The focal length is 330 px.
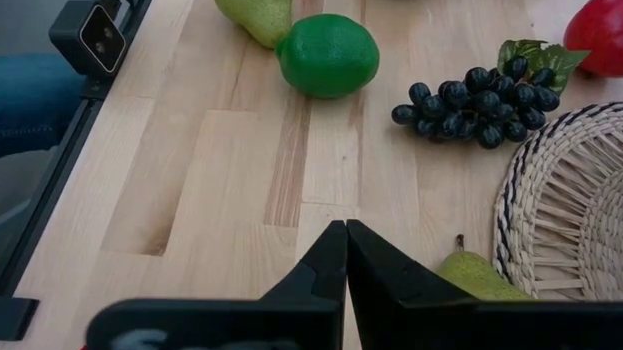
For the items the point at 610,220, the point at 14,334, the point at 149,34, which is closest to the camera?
the point at 14,334

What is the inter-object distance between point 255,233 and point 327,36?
0.160 m

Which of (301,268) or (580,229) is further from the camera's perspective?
(580,229)

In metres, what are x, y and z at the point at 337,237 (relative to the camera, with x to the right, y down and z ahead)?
(0.007, 0.017, 0.089)

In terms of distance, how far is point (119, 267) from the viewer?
22.5cm

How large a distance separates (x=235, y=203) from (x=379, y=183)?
4.55 inches

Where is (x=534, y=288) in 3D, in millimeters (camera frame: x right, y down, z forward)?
(158, 81, 226)

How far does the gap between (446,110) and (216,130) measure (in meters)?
0.190

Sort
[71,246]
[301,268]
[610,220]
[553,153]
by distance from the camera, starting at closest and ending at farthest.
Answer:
[301,268]
[71,246]
[610,220]
[553,153]

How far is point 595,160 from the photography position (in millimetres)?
277

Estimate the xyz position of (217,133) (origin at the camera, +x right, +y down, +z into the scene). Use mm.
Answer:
(-80, -35, 276)

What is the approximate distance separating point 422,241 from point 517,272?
6.9 cm

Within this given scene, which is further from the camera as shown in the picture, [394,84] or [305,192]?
[394,84]

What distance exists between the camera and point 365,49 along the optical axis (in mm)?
258

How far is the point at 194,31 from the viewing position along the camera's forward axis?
32.7cm

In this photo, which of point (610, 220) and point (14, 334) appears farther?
point (610, 220)

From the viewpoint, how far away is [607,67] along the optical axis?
11.64 inches

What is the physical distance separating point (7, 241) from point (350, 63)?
28.3 cm

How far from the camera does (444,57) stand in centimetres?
32.8

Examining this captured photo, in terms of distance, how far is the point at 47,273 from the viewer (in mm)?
221

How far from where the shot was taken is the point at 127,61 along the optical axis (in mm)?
306

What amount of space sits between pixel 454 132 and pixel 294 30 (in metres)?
0.151

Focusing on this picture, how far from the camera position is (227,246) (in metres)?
0.235
